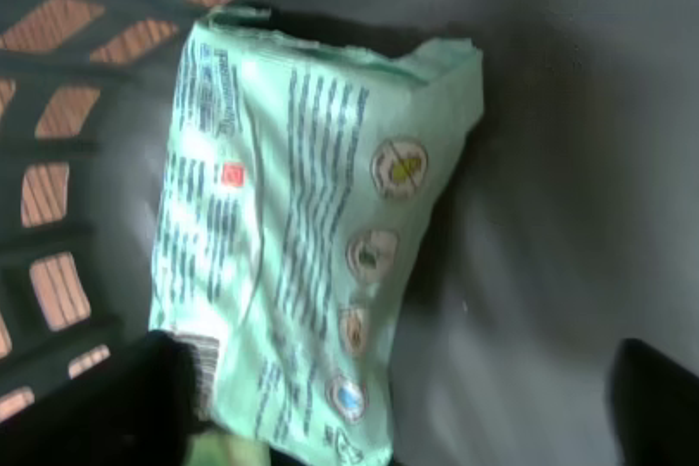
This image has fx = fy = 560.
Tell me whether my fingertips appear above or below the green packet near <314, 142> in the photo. below
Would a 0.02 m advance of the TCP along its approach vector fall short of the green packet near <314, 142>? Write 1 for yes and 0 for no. 1
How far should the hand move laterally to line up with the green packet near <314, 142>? left: 16 mm
